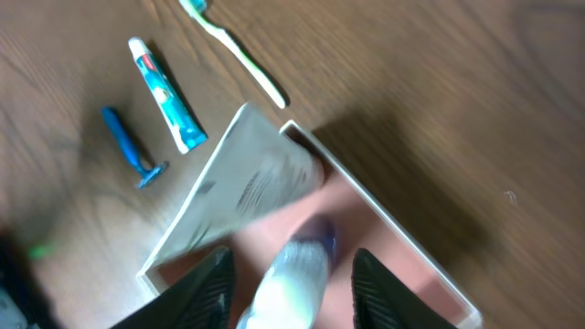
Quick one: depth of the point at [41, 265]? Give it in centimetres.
~40.0 cm
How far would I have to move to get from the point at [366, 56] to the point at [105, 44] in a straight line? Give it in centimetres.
~32.4 cm
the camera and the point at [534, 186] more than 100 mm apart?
Yes
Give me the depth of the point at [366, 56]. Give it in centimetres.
~30.1 cm
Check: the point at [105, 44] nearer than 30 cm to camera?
No
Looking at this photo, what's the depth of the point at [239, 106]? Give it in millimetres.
~333 mm
